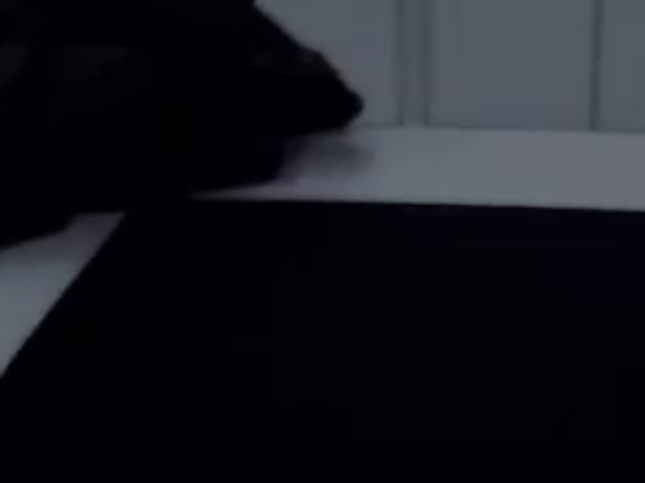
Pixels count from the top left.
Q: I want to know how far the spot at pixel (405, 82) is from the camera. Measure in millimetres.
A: 3556 millimetres.
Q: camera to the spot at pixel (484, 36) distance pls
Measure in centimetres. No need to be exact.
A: 348 centimetres.
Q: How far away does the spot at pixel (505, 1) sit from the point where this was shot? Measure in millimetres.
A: 3433 millimetres.
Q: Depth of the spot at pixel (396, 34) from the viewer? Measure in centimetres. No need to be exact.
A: 351 centimetres.
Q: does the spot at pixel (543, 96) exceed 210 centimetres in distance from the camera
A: Yep.
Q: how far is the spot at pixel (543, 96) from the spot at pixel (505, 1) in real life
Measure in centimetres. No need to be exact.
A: 29 centimetres.
